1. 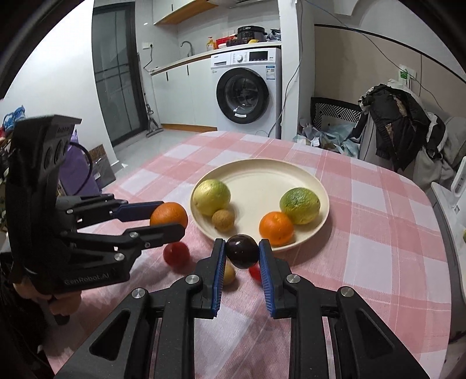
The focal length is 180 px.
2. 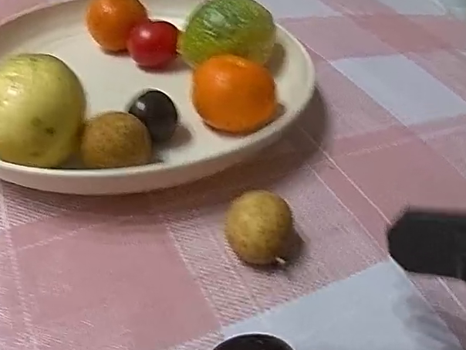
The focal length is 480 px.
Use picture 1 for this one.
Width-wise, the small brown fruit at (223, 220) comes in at 3.0cm.
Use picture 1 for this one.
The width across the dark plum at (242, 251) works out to 2.2cm.
